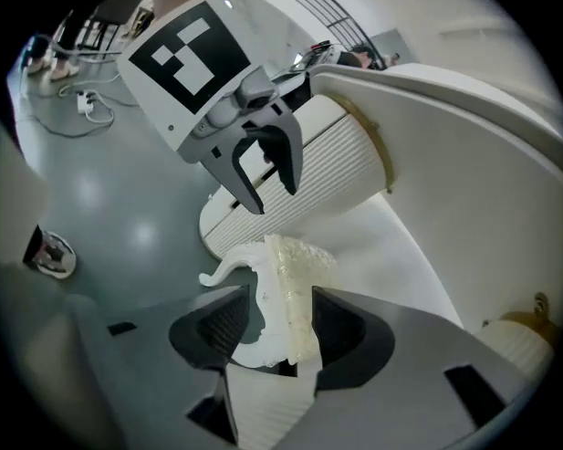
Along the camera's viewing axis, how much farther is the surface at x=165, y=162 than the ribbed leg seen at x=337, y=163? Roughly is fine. 8 in behind.
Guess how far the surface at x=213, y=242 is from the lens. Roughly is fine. 16 in, roughly.
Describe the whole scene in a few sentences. A wide-angle view shows dark gripper jaws around a pale, textured piece with a curled white edge, beside white ribbed columns with gold-coloured trim. Another gripper with a black-and-white square marker reaches in from above. Behind them are a shiny grey floor, a white power strip with cables, and the feet of people nearby.
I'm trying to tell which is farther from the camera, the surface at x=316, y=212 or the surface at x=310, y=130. The surface at x=316, y=212 is more distant.
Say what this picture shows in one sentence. Two grippers are working near white furniture with ribbed, gold-trimmed parts in a room with a grey floor.
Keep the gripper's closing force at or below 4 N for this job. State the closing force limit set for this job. 4 N
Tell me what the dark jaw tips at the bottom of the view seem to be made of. They look like black rubber or plastic.
